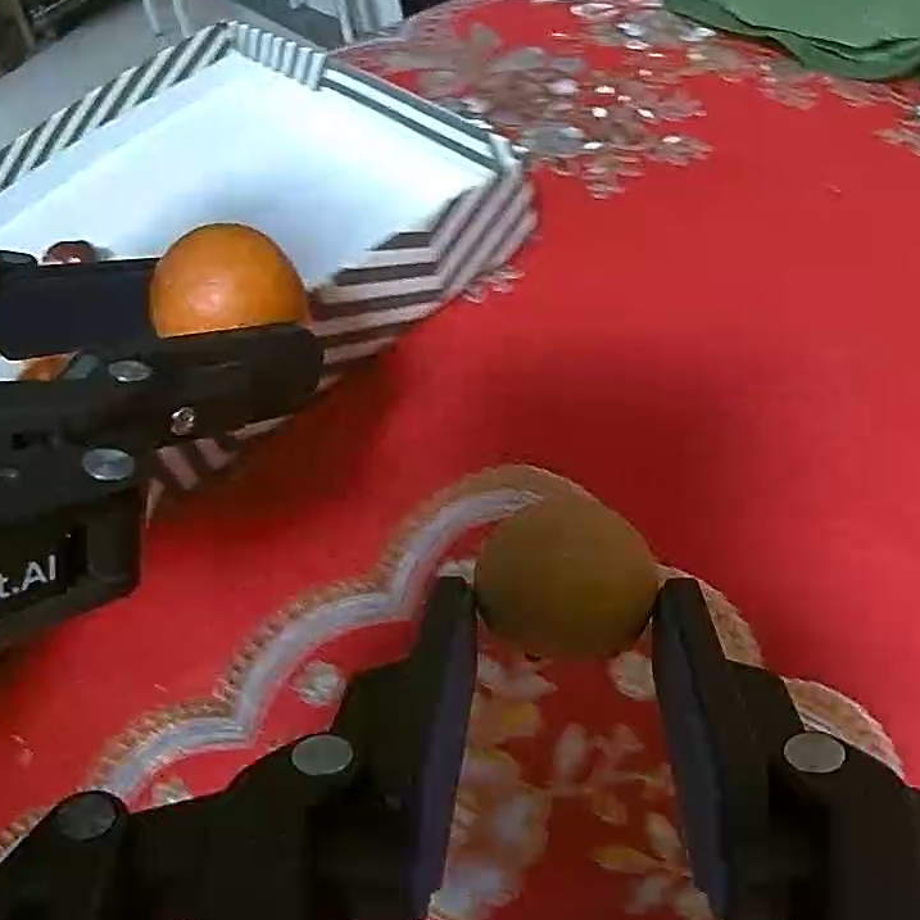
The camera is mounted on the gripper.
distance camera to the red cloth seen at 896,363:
22.9 centimetres
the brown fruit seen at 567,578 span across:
2.6 centimetres
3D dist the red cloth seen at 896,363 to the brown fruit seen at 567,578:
16.2 centimetres
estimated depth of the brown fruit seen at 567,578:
11.1 centimetres
